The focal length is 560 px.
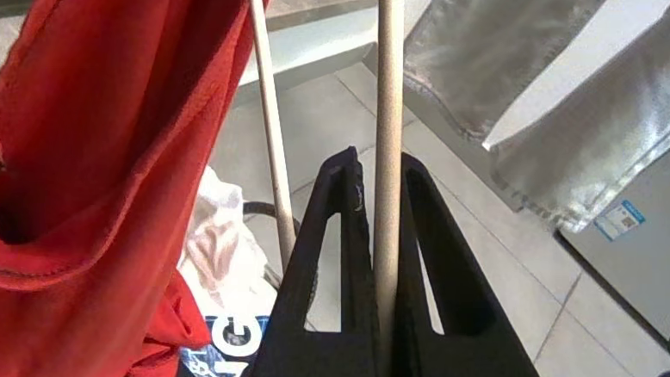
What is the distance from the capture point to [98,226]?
0.745ft

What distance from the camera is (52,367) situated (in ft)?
0.921

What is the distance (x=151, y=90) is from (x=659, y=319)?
1.580 metres

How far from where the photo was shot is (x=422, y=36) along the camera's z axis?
2.746 feet

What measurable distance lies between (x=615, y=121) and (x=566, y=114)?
6.1cm

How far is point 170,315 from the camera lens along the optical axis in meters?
0.451

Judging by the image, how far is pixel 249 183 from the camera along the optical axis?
1.128 metres

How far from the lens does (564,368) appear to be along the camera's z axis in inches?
48.45

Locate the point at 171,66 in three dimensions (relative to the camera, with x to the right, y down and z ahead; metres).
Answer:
(-0.061, -0.046, 0.206)

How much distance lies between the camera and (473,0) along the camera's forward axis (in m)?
0.763

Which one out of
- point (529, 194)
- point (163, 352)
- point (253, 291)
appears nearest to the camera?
point (163, 352)

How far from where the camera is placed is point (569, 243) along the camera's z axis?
1539mm

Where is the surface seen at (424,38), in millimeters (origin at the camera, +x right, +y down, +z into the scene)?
(135, -226, 837)

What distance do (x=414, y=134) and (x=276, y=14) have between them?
616mm

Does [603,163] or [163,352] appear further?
[603,163]

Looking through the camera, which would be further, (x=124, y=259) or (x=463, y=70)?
(x=463, y=70)

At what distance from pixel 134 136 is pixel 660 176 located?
55.71 inches

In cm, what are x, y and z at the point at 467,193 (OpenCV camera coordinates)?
(34.6, 1.3, 146.1)

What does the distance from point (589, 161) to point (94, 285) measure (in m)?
0.605

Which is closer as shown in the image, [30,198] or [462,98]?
[30,198]

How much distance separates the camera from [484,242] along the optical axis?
4.494ft

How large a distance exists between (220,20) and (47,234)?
116 millimetres

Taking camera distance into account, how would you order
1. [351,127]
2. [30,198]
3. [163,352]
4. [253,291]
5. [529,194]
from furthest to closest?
[351,127]
[529,194]
[253,291]
[163,352]
[30,198]
